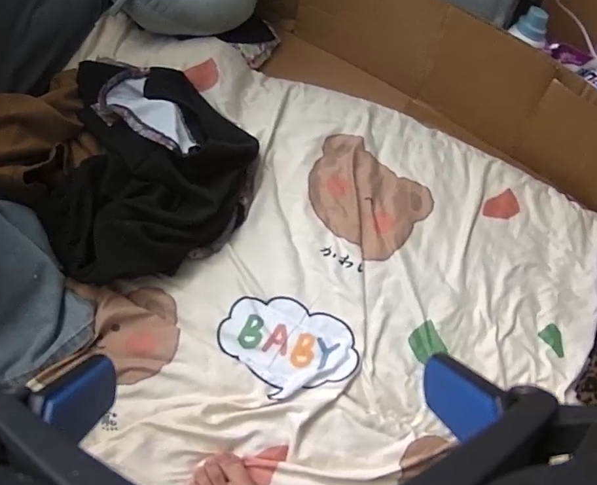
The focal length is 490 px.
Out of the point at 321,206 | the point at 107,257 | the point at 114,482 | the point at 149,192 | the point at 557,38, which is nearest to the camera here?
the point at 114,482

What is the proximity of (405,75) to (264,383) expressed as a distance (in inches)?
24.83

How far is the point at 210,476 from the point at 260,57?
729 mm

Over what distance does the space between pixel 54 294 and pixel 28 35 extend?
1.419 feet

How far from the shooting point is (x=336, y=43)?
92.0 cm

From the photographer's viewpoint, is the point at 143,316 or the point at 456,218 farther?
the point at 456,218

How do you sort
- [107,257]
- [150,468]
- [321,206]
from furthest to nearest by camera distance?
[321,206], [107,257], [150,468]

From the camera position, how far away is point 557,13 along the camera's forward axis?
2.658 ft

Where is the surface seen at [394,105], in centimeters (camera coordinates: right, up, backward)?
(18.4, 26.0, -88.5)

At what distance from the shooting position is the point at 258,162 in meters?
0.75

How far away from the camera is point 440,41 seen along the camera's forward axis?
782 millimetres

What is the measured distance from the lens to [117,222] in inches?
23.34

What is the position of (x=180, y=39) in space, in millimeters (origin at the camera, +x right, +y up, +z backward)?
(-204, 358, -780)

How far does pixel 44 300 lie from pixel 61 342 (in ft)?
0.21

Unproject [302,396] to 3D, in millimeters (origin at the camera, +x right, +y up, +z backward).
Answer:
(6, -188, -572)

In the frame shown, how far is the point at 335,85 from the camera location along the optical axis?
0.90 meters

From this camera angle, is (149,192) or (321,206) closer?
(149,192)

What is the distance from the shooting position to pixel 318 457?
53.9cm

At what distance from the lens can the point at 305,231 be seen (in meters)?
0.70

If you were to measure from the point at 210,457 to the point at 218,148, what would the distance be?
40.9 cm

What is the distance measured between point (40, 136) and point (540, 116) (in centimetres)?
80.6

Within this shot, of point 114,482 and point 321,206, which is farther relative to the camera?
point 321,206

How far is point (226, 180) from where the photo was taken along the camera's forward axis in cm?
65.9
